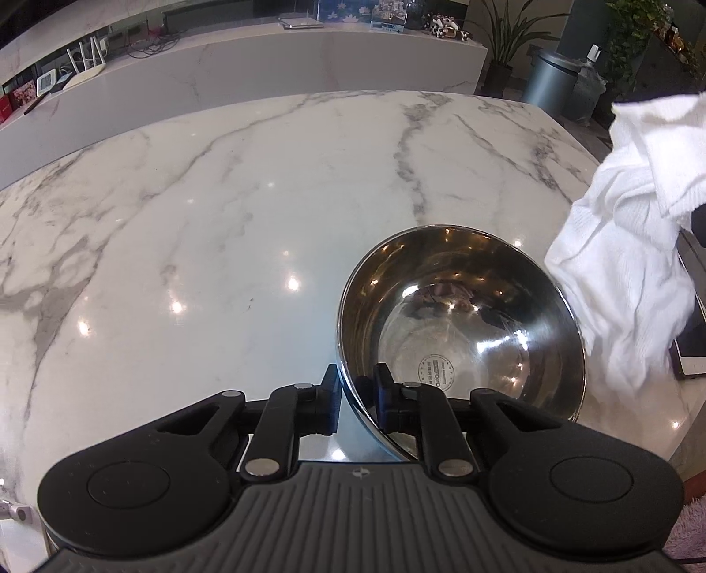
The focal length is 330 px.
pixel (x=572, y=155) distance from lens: 0.42 m
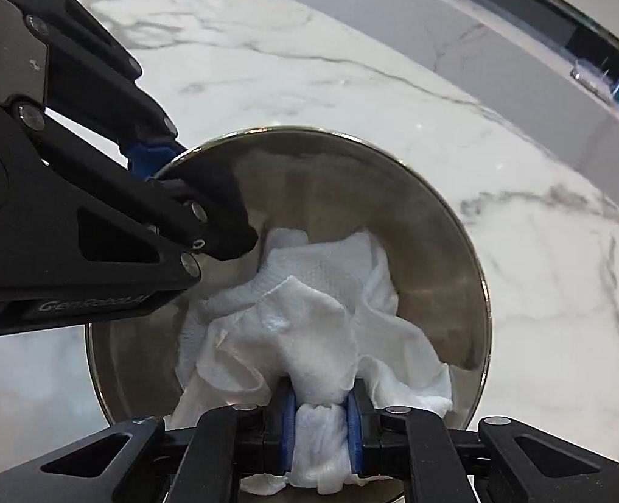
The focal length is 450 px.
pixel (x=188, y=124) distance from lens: 0.31 m
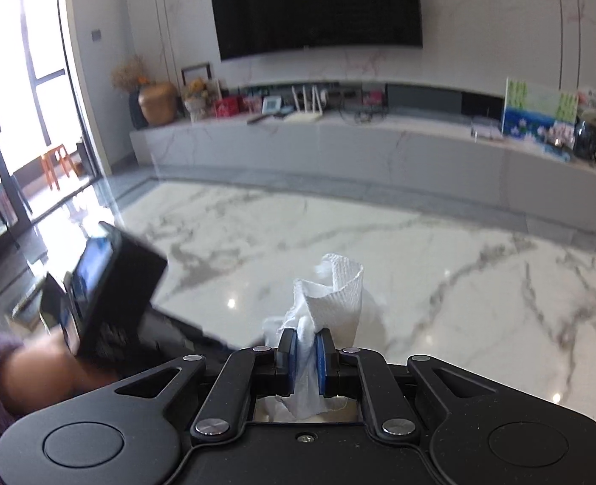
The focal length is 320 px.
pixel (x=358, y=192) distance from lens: 1.56 m
